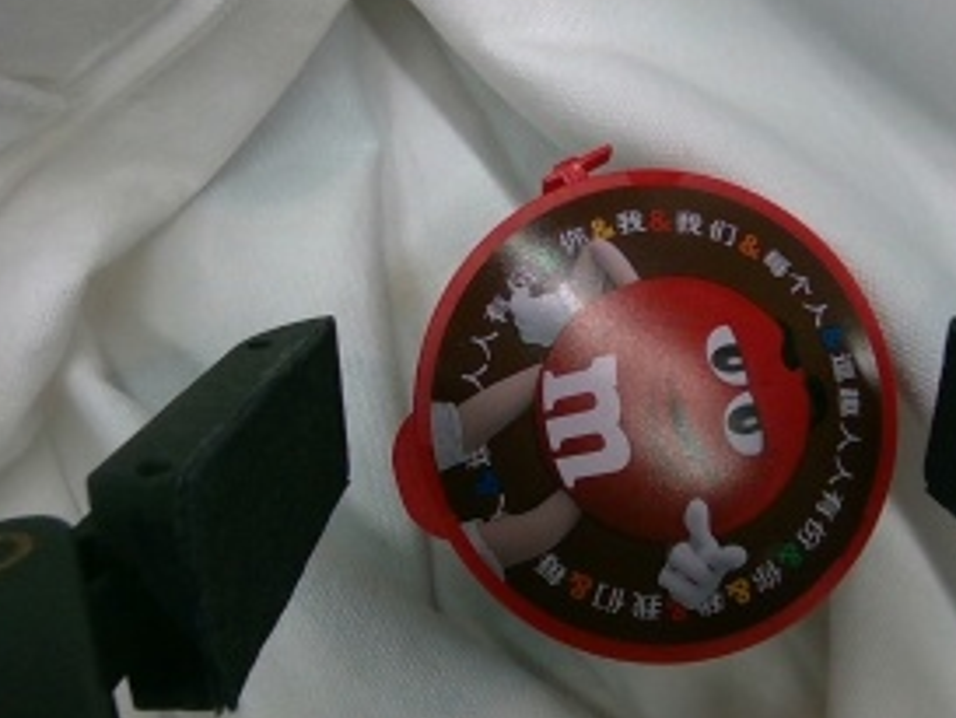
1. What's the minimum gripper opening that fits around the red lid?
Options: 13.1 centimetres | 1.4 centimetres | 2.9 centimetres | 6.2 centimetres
6.2 centimetres
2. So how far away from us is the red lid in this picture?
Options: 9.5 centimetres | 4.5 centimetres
9.5 centimetres
